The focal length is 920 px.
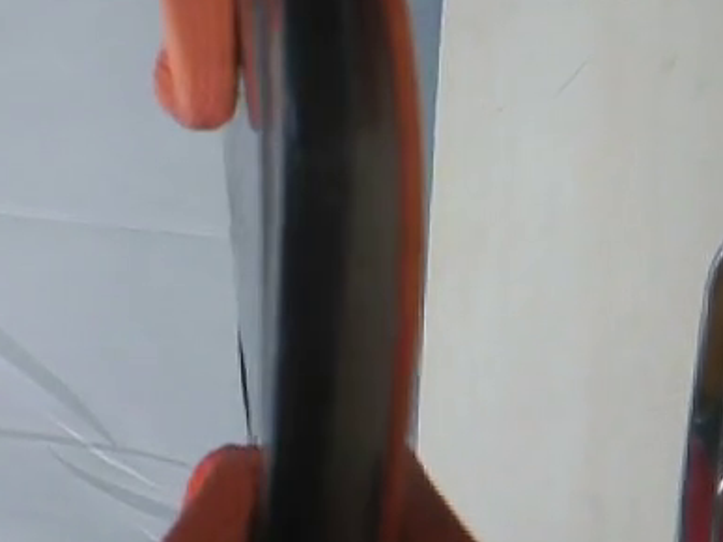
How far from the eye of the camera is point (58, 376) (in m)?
0.57

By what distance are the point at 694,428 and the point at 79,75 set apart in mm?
425

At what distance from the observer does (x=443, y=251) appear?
629mm

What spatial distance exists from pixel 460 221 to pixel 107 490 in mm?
290

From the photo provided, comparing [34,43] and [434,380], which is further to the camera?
[434,380]

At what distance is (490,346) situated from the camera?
572 mm

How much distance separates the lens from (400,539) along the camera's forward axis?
9.1cm

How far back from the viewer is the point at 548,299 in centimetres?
52.9

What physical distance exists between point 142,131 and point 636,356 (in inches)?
13.47

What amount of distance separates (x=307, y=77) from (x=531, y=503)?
0.48 meters

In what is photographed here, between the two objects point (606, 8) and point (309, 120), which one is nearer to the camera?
point (309, 120)

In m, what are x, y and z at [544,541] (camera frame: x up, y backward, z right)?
(-0.147, -0.509, 0.099)

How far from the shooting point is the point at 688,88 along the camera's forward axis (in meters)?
0.46

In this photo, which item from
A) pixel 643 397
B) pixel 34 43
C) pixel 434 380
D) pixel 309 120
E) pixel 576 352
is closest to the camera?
pixel 309 120

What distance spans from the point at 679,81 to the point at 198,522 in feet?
1.40

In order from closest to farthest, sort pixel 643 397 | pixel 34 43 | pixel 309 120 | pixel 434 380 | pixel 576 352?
pixel 309 120 < pixel 643 397 < pixel 576 352 < pixel 34 43 < pixel 434 380

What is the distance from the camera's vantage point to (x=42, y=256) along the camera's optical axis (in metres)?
0.57

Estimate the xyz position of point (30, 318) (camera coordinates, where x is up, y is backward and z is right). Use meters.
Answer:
(-0.030, -0.564, -0.206)

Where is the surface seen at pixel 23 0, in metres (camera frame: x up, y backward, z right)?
(0.169, -0.569, -0.212)

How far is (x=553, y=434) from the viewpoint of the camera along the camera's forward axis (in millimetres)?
512

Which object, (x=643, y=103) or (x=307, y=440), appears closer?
(x=307, y=440)

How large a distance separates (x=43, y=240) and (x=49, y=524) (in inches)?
6.99

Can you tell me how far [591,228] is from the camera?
1.659ft
